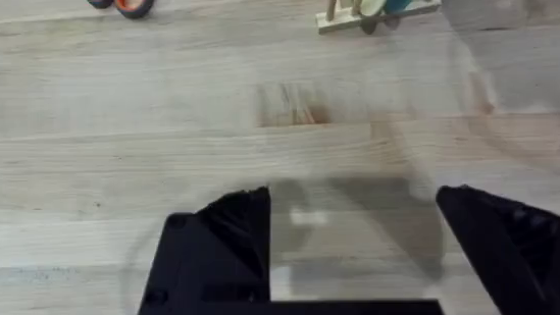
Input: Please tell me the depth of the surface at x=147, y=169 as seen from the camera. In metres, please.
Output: I'd say 0.391m.
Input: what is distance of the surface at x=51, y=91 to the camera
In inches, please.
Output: Its depth is about 16.1in.
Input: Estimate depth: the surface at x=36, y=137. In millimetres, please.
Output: Depth: 402mm.
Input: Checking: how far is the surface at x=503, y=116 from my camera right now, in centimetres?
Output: Estimated at 38.3cm.
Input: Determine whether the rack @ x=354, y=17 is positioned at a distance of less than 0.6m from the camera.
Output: Yep.
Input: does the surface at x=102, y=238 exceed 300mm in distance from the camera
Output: Yep.
